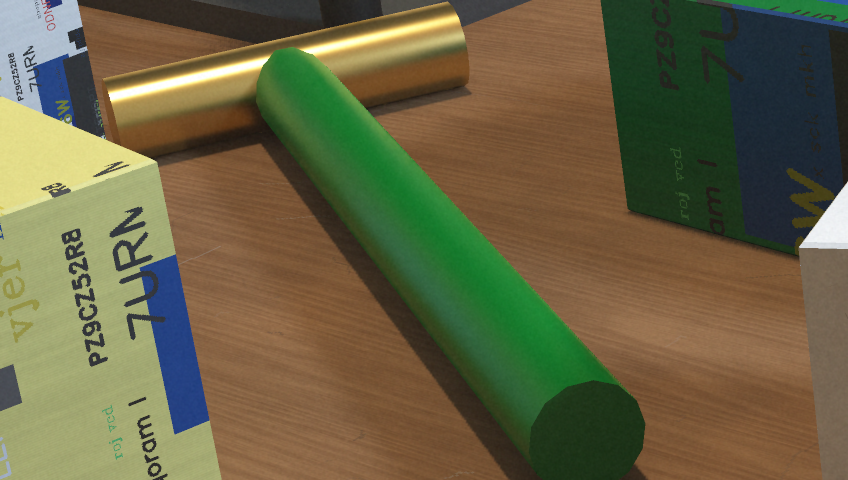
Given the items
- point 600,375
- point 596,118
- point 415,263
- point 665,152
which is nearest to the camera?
point 600,375

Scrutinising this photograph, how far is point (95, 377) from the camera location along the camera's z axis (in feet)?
1.635

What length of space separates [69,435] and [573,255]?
0.167 meters

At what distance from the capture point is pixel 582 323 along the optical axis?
577 mm

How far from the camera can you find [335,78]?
0.715 metres

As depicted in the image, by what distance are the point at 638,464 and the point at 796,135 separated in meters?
0.112

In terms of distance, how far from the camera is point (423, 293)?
0.560m

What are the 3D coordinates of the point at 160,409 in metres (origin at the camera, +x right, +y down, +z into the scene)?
(-0.055, 0.035, 0.509)

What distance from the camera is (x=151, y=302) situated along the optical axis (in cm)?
50.2

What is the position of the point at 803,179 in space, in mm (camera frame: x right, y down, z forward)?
(91, -14, 583)

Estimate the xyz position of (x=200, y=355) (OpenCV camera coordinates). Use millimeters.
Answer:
(-55, 28, 594)

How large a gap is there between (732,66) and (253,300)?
136 mm

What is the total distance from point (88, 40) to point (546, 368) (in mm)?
425

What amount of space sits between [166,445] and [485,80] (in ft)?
0.921

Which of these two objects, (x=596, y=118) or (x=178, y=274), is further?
(x=596, y=118)

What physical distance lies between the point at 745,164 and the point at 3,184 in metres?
0.194

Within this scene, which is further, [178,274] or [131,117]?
[131,117]

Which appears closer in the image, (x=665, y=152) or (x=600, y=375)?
(x=600, y=375)

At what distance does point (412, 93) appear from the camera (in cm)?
75.3

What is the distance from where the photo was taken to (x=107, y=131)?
0.776 m

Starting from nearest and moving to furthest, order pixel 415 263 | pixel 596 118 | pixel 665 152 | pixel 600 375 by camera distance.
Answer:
pixel 600 375
pixel 415 263
pixel 665 152
pixel 596 118

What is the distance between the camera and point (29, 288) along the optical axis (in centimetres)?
48.5

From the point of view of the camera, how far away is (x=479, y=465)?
0.516 metres
